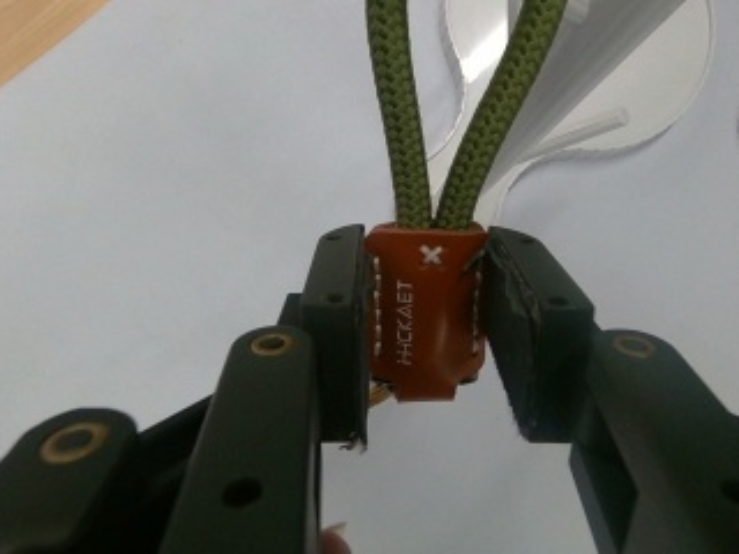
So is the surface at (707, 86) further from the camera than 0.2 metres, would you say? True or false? true
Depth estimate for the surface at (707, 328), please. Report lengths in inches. 11.5
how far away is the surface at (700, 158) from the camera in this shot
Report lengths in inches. 11.8
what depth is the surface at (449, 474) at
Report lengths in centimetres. 27.7
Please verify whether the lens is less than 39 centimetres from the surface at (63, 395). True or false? true
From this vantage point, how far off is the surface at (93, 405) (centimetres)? 27.0
